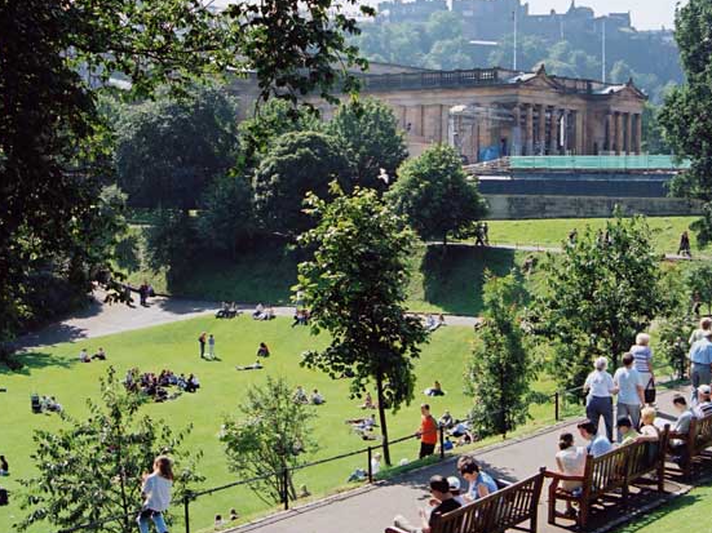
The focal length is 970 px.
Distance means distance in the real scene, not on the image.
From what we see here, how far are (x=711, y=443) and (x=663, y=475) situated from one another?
1.61 metres

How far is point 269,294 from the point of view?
57582 mm

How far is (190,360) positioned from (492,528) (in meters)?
34.8

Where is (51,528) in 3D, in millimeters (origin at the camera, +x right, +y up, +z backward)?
(-7008, -6028, -22266)

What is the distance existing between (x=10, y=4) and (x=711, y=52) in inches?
1324

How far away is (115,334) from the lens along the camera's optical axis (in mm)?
51517

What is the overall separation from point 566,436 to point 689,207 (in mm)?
46768

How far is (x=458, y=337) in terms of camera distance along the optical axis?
42146 mm

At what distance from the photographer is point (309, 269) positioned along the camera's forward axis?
61.1 feet

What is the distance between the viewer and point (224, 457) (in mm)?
27692

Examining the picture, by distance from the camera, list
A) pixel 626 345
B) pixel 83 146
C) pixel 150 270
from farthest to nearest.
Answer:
pixel 150 270
pixel 626 345
pixel 83 146

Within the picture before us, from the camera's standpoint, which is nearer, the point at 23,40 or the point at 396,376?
the point at 23,40

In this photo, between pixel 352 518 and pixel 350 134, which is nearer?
pixel 352 518

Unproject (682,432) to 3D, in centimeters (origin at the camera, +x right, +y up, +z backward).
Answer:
(476, -243, -1407)

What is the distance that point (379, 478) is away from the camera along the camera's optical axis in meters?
15.7

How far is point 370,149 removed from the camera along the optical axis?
6430 centimetres

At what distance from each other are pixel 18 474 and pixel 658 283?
18.4m

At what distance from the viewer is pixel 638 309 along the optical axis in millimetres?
22636

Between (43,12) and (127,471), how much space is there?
1000cm

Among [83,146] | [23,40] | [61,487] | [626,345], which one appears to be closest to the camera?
[23,40]

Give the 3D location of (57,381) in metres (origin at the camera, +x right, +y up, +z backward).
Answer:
(-12.68, -4.88, -41.14)

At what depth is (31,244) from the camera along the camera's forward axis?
11.0m

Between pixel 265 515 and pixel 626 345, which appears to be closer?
pixel 265 515
